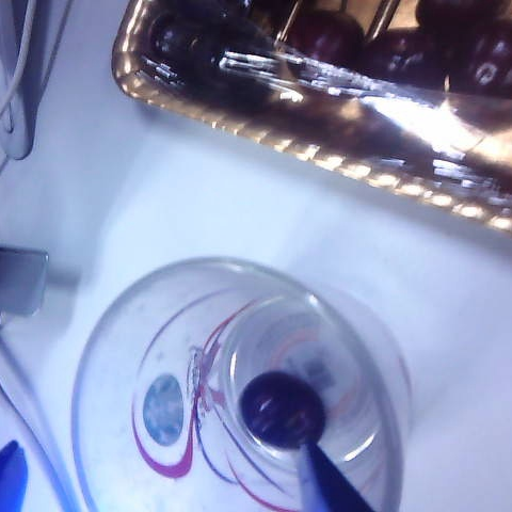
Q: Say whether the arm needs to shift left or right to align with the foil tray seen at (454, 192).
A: right
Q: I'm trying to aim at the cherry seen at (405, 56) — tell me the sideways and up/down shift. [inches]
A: 2.8 inches to the right, 2.1 inches up
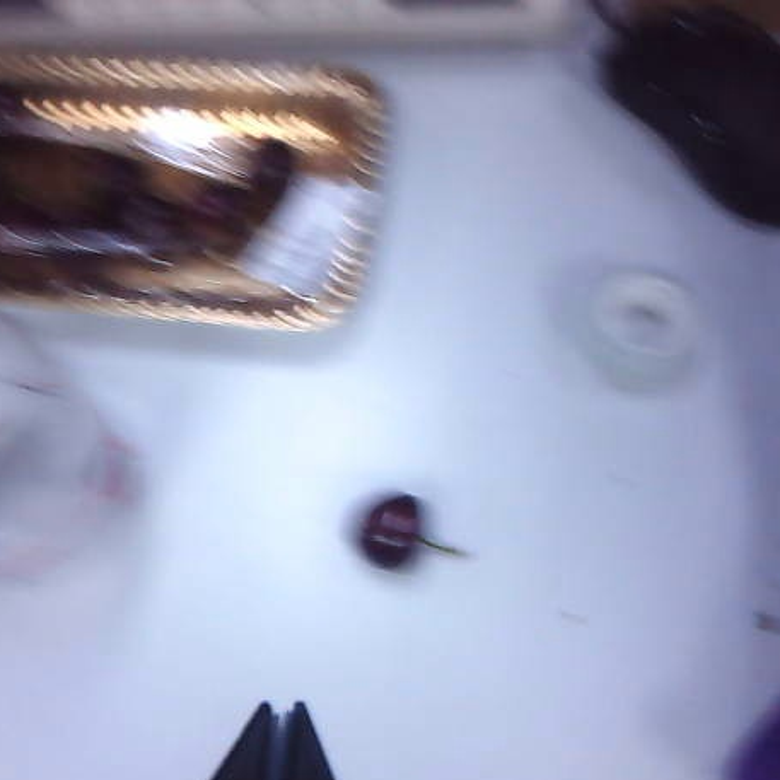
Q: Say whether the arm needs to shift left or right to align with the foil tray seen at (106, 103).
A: left
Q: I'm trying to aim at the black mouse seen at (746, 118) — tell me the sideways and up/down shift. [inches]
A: 6.5 inches to the right, 0.6 inches up
